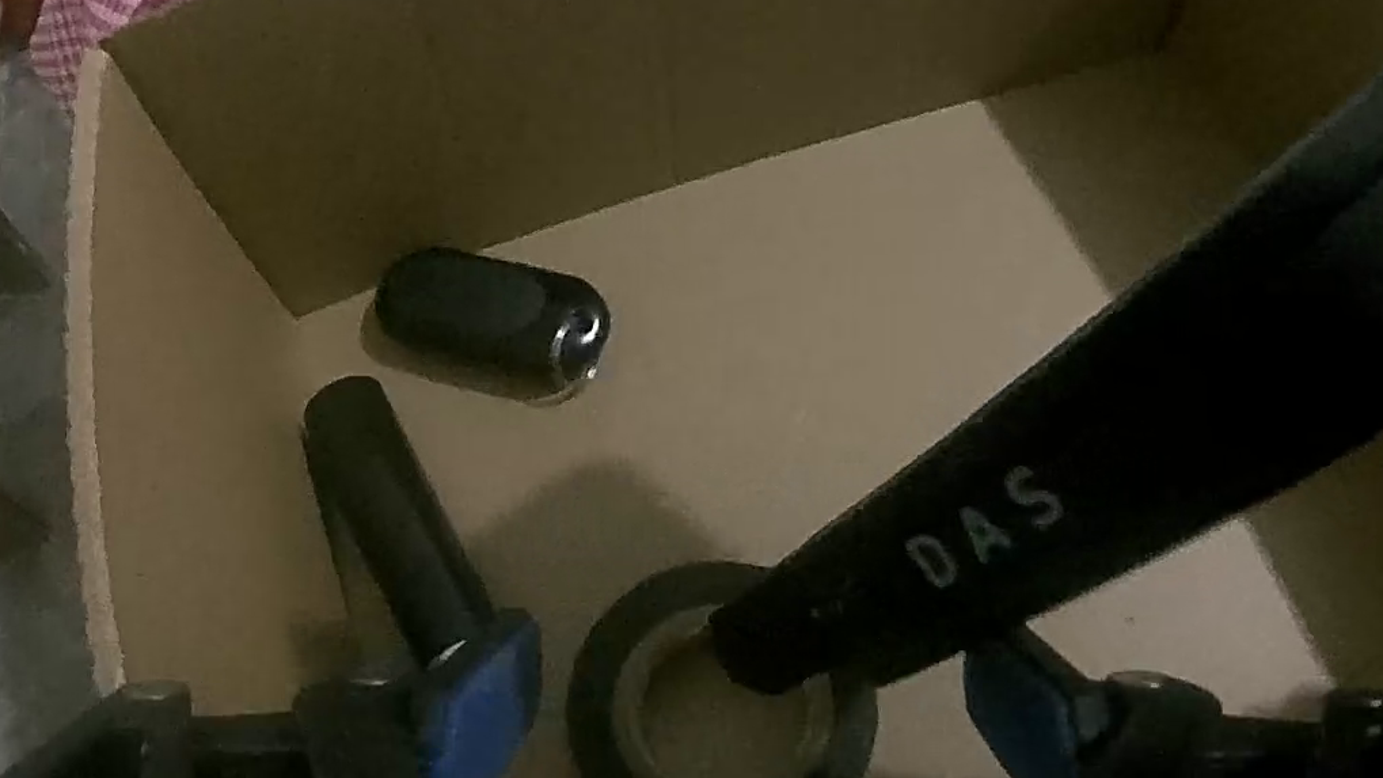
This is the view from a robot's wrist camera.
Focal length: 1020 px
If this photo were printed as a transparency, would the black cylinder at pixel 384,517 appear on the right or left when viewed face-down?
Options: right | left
right
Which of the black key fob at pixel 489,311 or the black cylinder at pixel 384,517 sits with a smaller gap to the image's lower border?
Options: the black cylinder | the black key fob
the black cylinder
